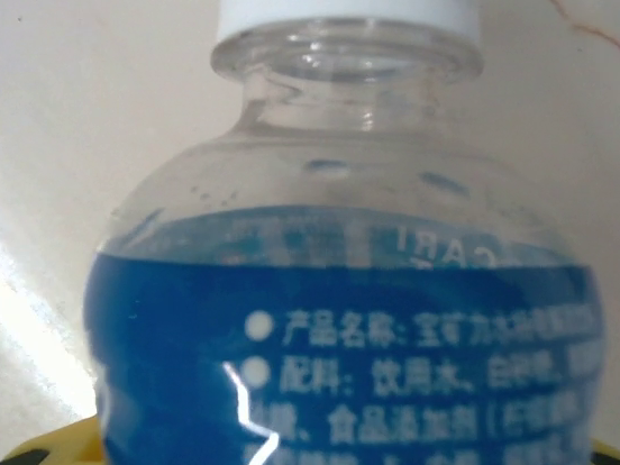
> How far is the spot at (228,108) from me, looking through this camera (centimeters)? A rough figure will do. Return JSON.
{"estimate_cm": 10}
> Range to the spot at (257,87) (centimeters)? A rough figure will do. Return JSON.
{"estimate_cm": 9}
> Tell me how far into the scene the spot at (538,174) sits, measured from the camera. I need it in centimeters. A rough figure will do. Return JSON.
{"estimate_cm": 10}
> What's the range from the camera to the spot at (461,148) (centimeters)? A rough figure will do. Return JSON.
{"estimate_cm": 10}
> At what distance from the camera does the white-cap bottle located at (343,355) appear (centimeters)? A rough figure will do. Return JSON.
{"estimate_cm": 5}
> Tell me how far into the scene the spot at (64,400) sits, measured from the camera. I need it in centimeters. A rough figure will do. Return JSON.
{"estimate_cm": 11}
> From where this photo was taken, how far away is the spot at (10,266) (centimeters)? A rough figure will do. Return JSON.
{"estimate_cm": 10}
